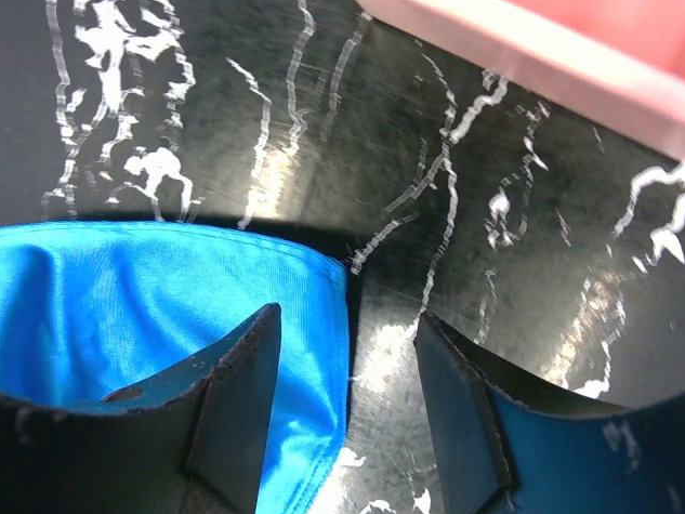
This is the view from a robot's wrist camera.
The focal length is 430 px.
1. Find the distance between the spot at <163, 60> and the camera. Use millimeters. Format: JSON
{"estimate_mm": 164}
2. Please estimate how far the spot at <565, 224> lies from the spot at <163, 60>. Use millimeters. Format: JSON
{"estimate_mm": 162}
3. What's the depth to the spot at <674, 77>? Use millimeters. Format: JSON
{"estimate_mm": 123}
